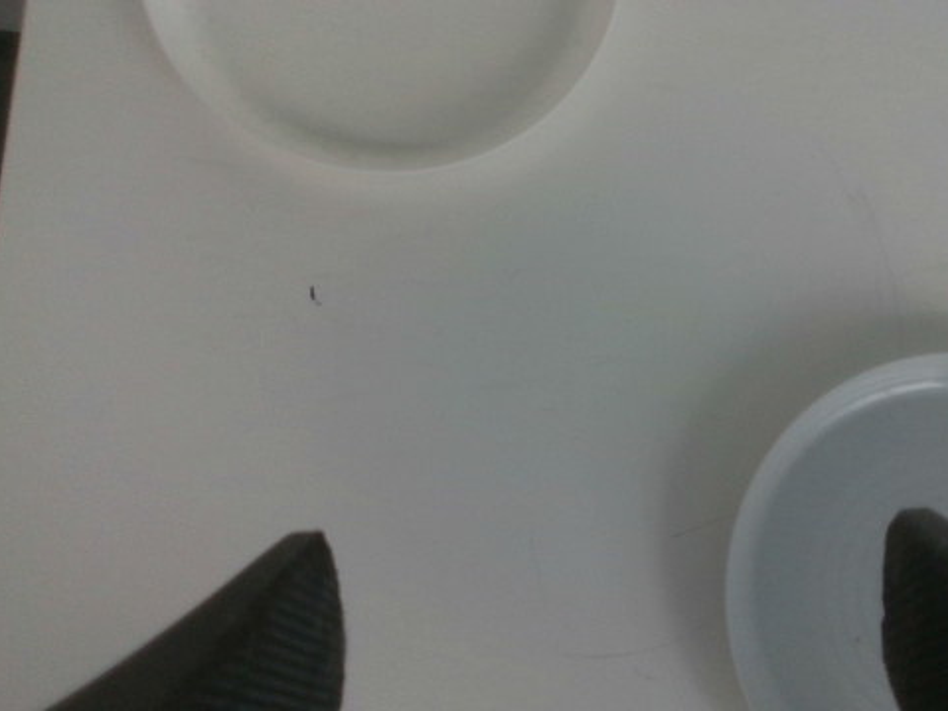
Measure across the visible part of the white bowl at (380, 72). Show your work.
True span ≈ 15.0 cm
Opposite edges: (190, 85), (575, 85)
Apparent span = 575 - 190 = 385 px
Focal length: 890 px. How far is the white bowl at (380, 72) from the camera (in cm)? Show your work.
Depth = focal length · true span / apparent span = 890 · 15.0 / 385 = 34.7 cm
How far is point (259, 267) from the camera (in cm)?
34.7
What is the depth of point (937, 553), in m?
0.102
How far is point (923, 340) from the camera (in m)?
0.361
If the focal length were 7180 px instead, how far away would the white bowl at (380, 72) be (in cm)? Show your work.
Depth = focal length · true span / apparent span = 7180 · 15.0 / 385 = 279.7 cm
